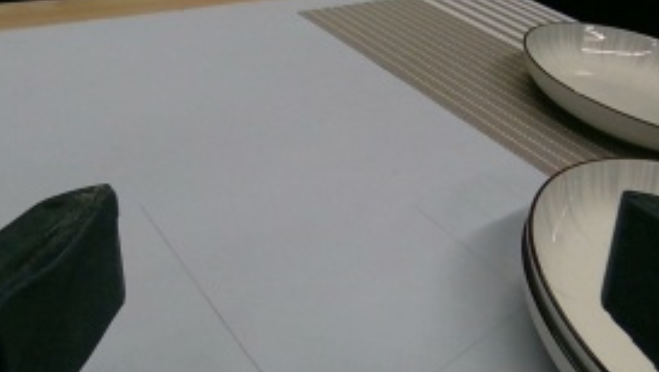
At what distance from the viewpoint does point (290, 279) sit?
22.2 centimetres

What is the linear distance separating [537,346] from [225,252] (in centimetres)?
13.6

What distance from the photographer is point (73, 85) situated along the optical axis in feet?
1.02

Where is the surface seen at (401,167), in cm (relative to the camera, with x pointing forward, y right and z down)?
(30.0, 4.1, -1.0)

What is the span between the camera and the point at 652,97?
43.5 centimetres

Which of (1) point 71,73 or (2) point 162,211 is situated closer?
(2) point 162,211

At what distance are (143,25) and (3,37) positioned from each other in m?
0.10

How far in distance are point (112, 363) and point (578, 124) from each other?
33.6 cm

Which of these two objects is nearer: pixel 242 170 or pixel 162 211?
pixel 162 211

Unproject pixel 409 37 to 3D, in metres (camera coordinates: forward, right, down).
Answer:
(0.454, 0.068, -0.128)

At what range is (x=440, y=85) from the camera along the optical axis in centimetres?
38.9

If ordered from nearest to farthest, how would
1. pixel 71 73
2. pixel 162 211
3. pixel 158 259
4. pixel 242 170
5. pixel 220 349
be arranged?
1. pixel 220 349
2. pixel 158 259
3. pixel 162 211
4. pixel 242 170
5. pixel 71 73

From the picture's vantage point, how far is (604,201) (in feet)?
0.86

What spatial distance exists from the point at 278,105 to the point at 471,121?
0.13m

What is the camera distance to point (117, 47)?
35.7 centimetres

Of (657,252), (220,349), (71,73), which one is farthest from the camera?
(71,73)

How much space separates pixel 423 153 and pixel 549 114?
0.413 feet

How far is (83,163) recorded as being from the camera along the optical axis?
256 millimetres

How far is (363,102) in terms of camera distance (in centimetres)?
35.2

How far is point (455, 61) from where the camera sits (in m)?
0.43

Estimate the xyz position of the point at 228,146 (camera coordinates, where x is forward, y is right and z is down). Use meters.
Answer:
(0.288, -0.056, -0.022)

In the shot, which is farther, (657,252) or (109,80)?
(109,80)

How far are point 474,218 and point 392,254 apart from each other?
0.190 feet
